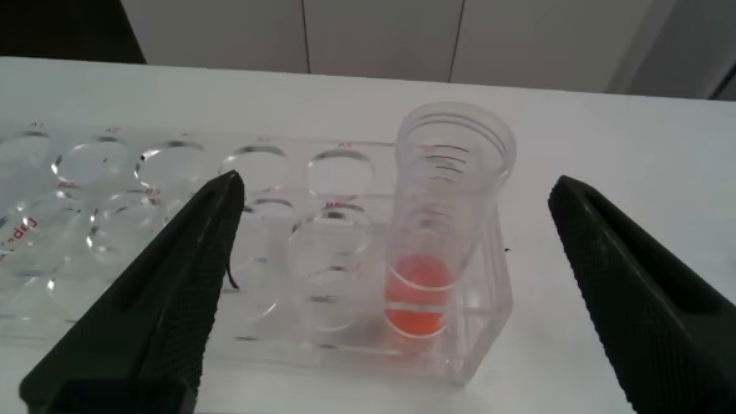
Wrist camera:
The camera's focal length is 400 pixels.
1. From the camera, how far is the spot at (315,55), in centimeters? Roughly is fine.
110
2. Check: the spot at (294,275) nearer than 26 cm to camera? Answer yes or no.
yes
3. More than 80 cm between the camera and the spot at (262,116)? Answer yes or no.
no
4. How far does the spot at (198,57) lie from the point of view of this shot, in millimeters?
964
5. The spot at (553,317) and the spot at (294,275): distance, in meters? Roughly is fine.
0.13
